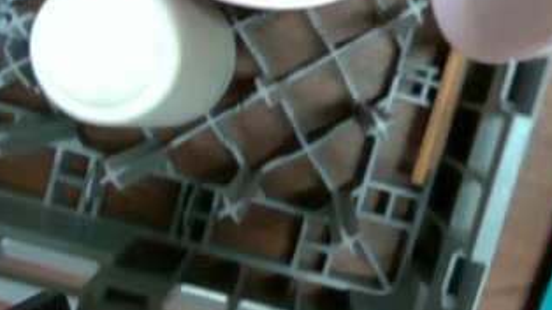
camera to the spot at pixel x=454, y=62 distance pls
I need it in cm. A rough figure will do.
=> roughly 30 cm
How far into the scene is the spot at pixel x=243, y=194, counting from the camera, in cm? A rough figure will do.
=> roughly 31 cm
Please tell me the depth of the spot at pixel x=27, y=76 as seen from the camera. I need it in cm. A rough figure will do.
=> roughly 32 cm
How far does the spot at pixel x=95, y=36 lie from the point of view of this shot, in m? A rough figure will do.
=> roughly 0.22 m
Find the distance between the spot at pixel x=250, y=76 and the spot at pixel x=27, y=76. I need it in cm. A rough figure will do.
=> roughly 12 cm
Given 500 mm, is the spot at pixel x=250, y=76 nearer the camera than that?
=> yes
